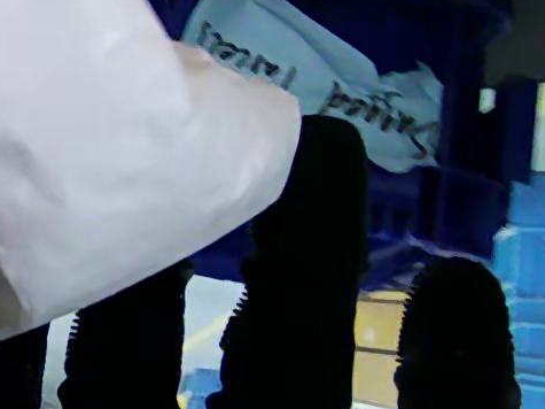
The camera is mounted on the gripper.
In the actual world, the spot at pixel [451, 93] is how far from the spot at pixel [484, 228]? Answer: 6 cm
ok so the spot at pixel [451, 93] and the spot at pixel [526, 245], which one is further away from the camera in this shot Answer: The spot at pixel [526, 245]
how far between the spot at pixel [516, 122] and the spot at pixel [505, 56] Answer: 10 cm
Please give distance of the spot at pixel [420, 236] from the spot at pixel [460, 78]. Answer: 8 cm
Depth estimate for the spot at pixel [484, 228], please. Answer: 32 cm
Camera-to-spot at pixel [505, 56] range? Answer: 42 cm
